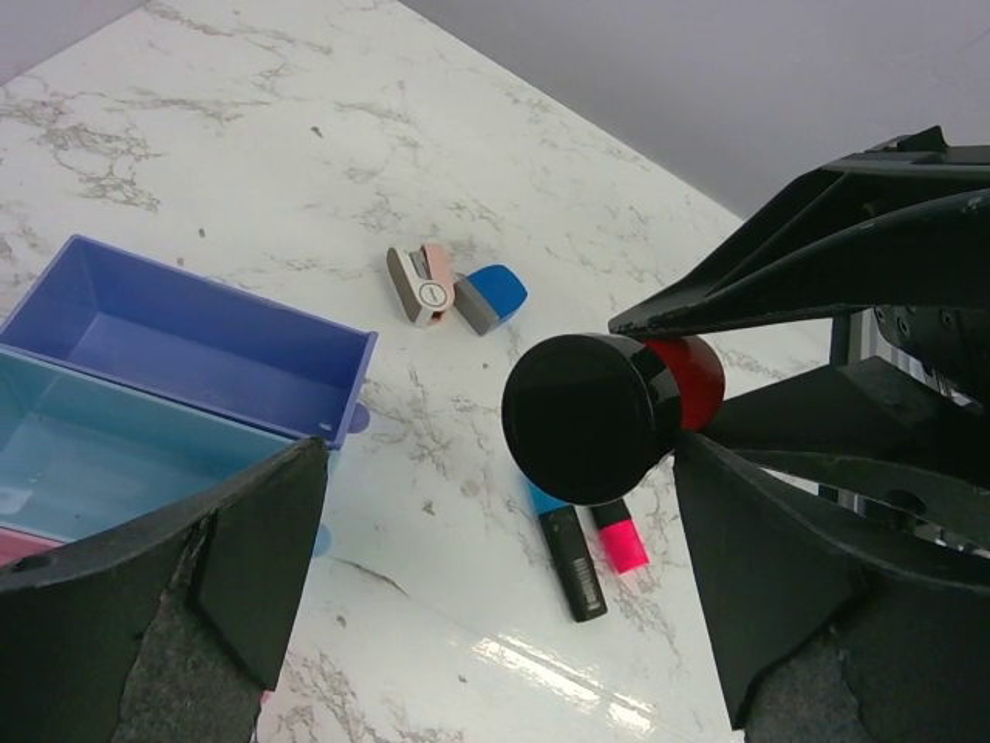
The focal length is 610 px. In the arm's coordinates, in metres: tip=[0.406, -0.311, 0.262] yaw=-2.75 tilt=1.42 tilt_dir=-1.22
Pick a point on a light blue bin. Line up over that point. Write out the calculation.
Light blue bin: pixel (98, 452)
Going straight down, the gripper lands at: (371, 612)
Error right in the image ≈ -0.161 m
Error up in the image ≈ 0.072 m
Image right, in the arm's axes = (cos(yaw), sin(yaw)) = (cos(-2.75), sin(-2.75)) = (-0.924, -0.382)
Image up, in the arm's axes = (-sin(yaw), cos(yaw)) = (0.382, -0.924)
Move = error right · image right + error up · image up = -0.161 · (-0.924, -0.382) + 0.072 · (0.382, -0.924) = (0.176, -0.005) m
Goal = tip + move = (0.406, -0.311) + (0.176, -0.005) = (0.582, -0.316) m
Length of the move = √(0.176² + (-0.005)²) = 0.176 m
Already lined up (within 0.02 m)? 0.176 ≥ 0.02, so no
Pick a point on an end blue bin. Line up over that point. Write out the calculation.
End blue bin: pixel (115, 316)
Going straight down, the gripper lands at: (371, 612)
Error right in the image ≈ -0.177 m
Error up in the image ≈ 0.160 m
Image right, in the arm's axes = (cos(yaw), sin(yaw)) = (cos(-2.75), sin(-2.75)) = (-0.924, -0.382)
Image up, in the arm's axes = (-sin(yaw), cos(yaw)) = (0.382, -0.924)
Move = error right · image right + error up · image up = -0.177 · (-0.924, -0.382) + 0.160 · (0.382, -0.924) = (0.225, -0.080) m
Goal = tip + move = (0.406, -0.311) + (0.225, -0.080) = (0.631, -0.391) m
Length of the move = √(0.225² + (-0.080)²) = 0.239 m
Already lined up (within 0.02 m)? 0.239 ≥ 0.02, so no
